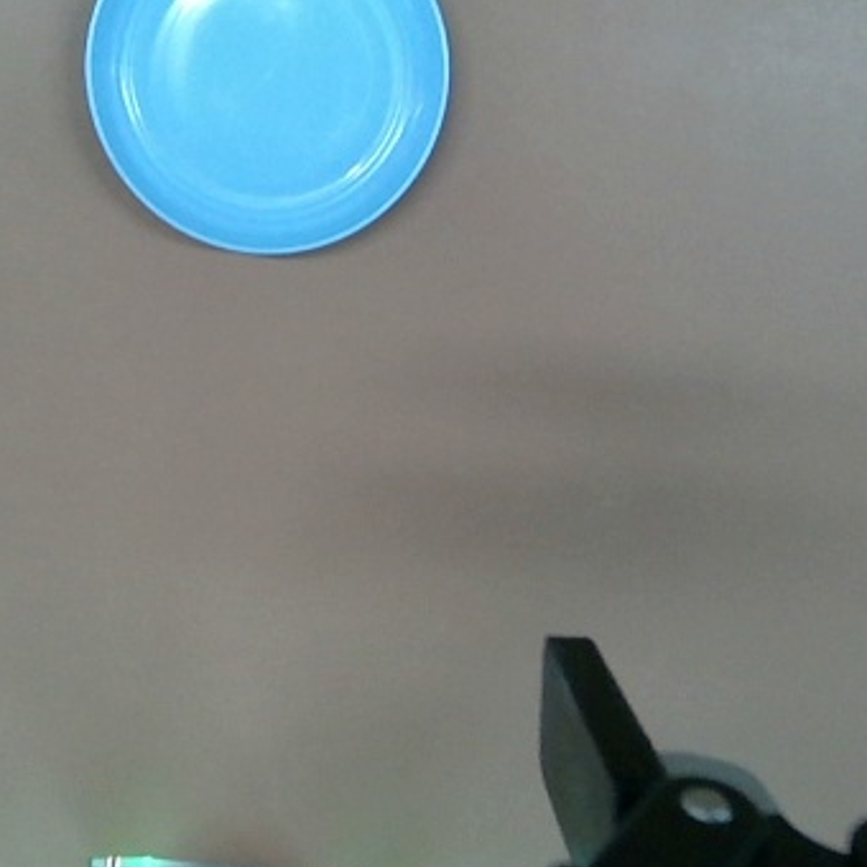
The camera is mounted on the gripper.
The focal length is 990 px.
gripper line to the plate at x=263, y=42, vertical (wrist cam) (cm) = up: 15.5
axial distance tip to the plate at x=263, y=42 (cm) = 41.1
